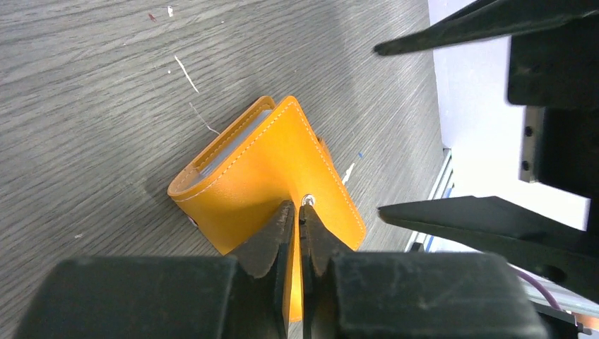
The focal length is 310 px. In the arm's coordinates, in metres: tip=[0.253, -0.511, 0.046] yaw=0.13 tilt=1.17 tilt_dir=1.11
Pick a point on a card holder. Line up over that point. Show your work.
Card holder: pixel (263, 166)
Spot straight below the gripper: (255, 204)
Gap right in the picture ≈ -0.021 m (measured in the arm's xy plane; from this camera angle, the point appears right of the landing spot)
Gap up in the picture ≈ 0.020 m
Picture right, in the arm's axes = (cos(yaw), sin(yaw)) = (cos(0.13), sin(0.13)) = (0.992, 0.130)
Picture up, in the arm's axes = (-sin(yaw), cos(yaw)) = (-0.130, 0.992)
Move = gap right × picture right + gap up × picture up = -0.021 × (0.992, 0.130) + 0.020 × (-0.130, 0.992) = (-0.023, 0.017) m
Target = tip + move = (0.253, -0.511) + (-0.023, 0.017) = (0.230, -0.494) m
Distance to move = √((-0.023)² + 0.017²) = 0.029 m
Already lined up (within 0.02 m)? 0.029 ≥ 0.02, so no
